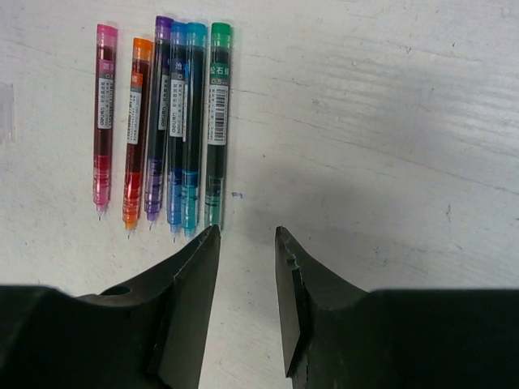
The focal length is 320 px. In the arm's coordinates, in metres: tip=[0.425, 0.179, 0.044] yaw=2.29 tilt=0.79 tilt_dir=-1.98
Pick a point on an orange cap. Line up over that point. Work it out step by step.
Orange cap: pixel (143, 46)
Going straight down, the gripper lands at: (268, 220)
Gap right in the picture ≈ -0.070 m
Gap up in the picture ≈ 0.093 m
Picture right, in the arm's axes = (cos(yaw), sin(yaw)) = (cos(2.29), sin(2.29)) = (-0.659, 0.752)
Picture up, in the arm's axes = (-sin(yaw), cos(yaw)) = (-0.752, -0.659)
Move = gap right × picture right + gap up × picture up = -0.070 × (-0.659, 0.752) + 0.093 × (-0.752, -0.659) = (-0.024, -0.114) m
Goal = tip + move = (0.425, 0.179) + (-0.024, -0.114) = (0.401, 0.065) m
Distance to move = √((-0.024)² + (-0.114)²) = 0.116 m
Lined up before moving (within 0.02 m)? 0.116 ≥ 0.02, so no
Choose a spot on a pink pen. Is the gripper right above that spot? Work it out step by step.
Pink pen: pixel (107, 34)
Going straight down, the gripper lands at: (268, 220)
Gap right in the picture ≈ -0.095 m
Gap up in the picture ≈ 0.103 m
Picture right, in the arm's axes = (cos(yaw), sin(yaw)) = (cos(2.29), sin(2.29)) = (-0.659, 0.752)
Picture up, in the arm's axes = (-sin(yaw), cos(yaw)) = (-0.752, -0.659)
Move = gap right × picture right + gap up × picture up = -0.095 × (-0.659, 0.752) + 0.103 × (-0.752, -0.659) = (-0.015, -0.139) m
Goal = tip + move = (0.425, 0.179) + (-0.015, -0.139) = (0.410, 0.040) m
Distance to move = √((-0.015)² + (-0.139)²) = 0.140 m
Lined up (within 0.02 m)? 0.140 ≥ 0.02, so no
